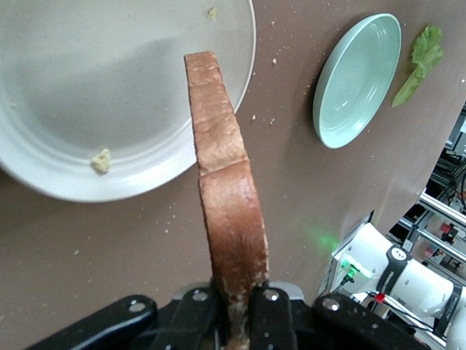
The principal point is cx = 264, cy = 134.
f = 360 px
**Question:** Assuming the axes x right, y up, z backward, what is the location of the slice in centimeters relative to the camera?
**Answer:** (-0.9, -2.8, -11.2)

